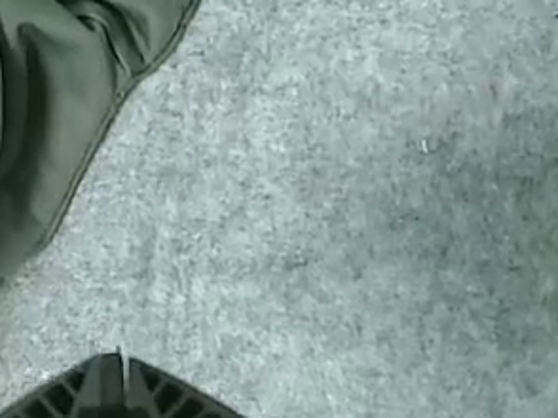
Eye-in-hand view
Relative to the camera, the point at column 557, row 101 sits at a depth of 24.9 centimeters.
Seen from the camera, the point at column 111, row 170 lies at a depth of 25.2 centimeters.
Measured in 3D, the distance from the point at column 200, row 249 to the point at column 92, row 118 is 5.0 centimeters.
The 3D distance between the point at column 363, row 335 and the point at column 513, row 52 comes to 9.0 centimeters.
